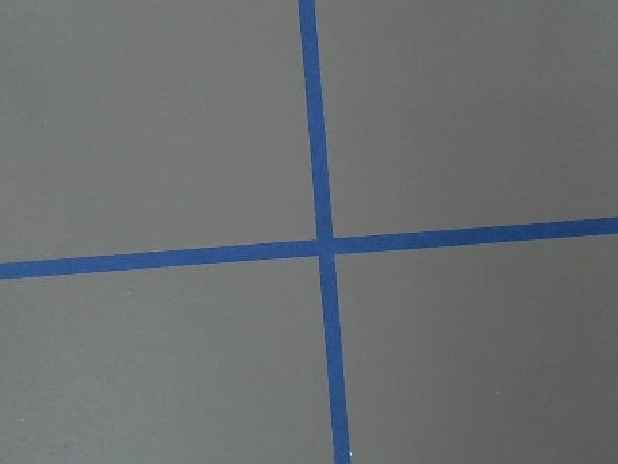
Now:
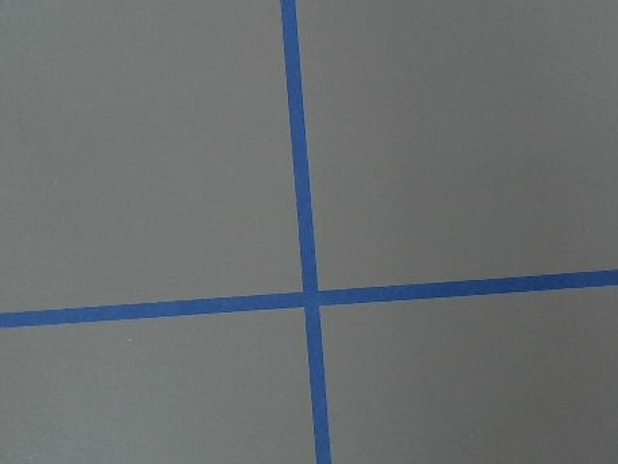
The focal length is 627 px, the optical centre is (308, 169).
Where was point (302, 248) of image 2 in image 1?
[316, 192]
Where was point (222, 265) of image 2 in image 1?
[229, 211]
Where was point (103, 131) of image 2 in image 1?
[98, 66]
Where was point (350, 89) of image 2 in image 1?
[369, 19]
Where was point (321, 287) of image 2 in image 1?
[336, 234]
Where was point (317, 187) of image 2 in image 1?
[332, 126]
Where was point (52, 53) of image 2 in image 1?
out of view
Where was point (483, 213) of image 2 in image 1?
[513, 153]
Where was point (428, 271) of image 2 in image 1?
[452, 216]
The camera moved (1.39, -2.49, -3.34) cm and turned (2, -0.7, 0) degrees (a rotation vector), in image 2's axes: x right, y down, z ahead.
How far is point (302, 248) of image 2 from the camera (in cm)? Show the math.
Same point in image 1: (316, 192)
Lens distortion: small
Corrected for the turn = (316, 192) rotated by (-2, 0.7, 0) degrees = (324, 214)
Disparity in y = 214 − 248 = -34 px
Pixels from centre = 214 − 169 = 45 px
Depth = (focal length × move down − pixels from centre × move ahead) ÷ disparity = (627 × (-2.49) − 45 × (-3.34)) ÷ (-34) = (-1561.23 − (-150.3)) ÷ (-34) = -1410.93 ÷ (-34) = 41.5 cm
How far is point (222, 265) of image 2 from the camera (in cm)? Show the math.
Same point in image 1: (229, 211)
Lens distortion: small
Corrected for the turn = (229, 211) rotated by (-2, 0.7, 0) degrees = (237, 233)
Disparity in y = 233 − 265 = -32 px
Pixels from centre = 233 − 169 = 64 px
Depth = (focal length × move down − pixels from centre × move ahead) ÷ disparity = (627 × (-2.49) − 64 × (-3.34)) ÷ (-32) = (-1561.23 − (-213.76)) ÷ (-32) = -1347.47 ÷ (-32) = 42.1 cm
